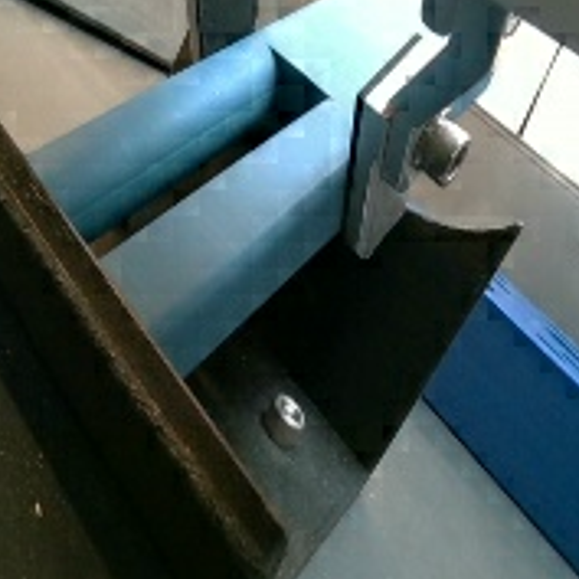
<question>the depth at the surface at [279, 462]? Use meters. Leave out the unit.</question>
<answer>0.130</answer>
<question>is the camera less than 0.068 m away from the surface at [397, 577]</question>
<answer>no</answer>
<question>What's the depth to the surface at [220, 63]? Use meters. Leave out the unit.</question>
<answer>0.126</answer>
